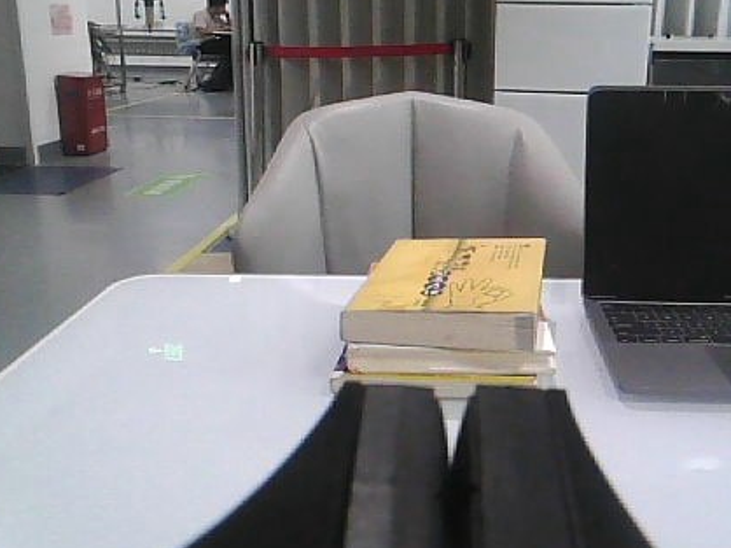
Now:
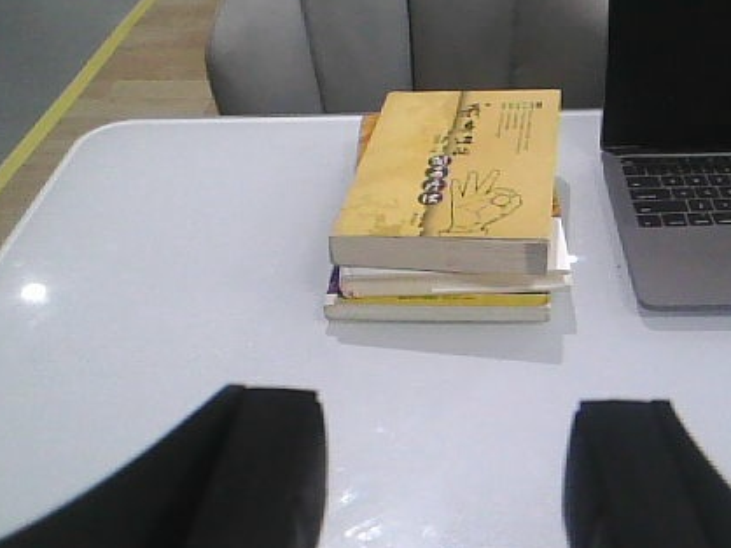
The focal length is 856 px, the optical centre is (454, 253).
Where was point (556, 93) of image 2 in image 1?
[542, 241]
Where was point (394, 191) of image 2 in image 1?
[400, 288]
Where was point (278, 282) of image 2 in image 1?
[288, 372]
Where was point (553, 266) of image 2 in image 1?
[539, 348]
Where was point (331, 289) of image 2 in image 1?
[338, 367]
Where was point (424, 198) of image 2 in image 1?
[426, 292]
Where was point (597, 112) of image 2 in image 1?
[578, 279]
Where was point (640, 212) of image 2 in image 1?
[619, 334]
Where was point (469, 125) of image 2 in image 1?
[466, 256]
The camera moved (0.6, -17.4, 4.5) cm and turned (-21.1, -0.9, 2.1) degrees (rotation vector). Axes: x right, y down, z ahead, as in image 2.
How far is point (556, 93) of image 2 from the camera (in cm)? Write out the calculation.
Same point in image 1: (542, 241)
Lens distortion: small
Corrected for the turn = (542, 241) rotated by (21.1, 0.9, -2.1) degrees = (557, -95)
Shift in y = -95 − 93 = -188 px
Pixels from centre = -95 − 253 = -348 px
Depth = (focal length × move down − pixels from centre × move ahead) / shift = (856 × (-17.4) − (-348) × 4.5) / (-188) = (-14894.4 − (-1566)) / (-188) = -13328.4 / (-188) = 70.9 cm
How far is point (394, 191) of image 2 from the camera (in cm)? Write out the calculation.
Same point in image 1: (400, 288)
Lens distortion: small
Corrected for the turn = (400, 288) rotated by (21.1, 0.9, -2.1) degrees = (406, -36)
Shift in y = -36 − 191 = -227 px
Pixels from centre = -36 − 253 = -289 px
Depth = (focal length × move down − pixels from centre × move ahead) / shift = (856 × (-17.4) − (-289) × 4.5) / (-227) = (-14894.4 − (-1300.5)) / (-227) = -13593.9 / (-227) = 59.9 cm
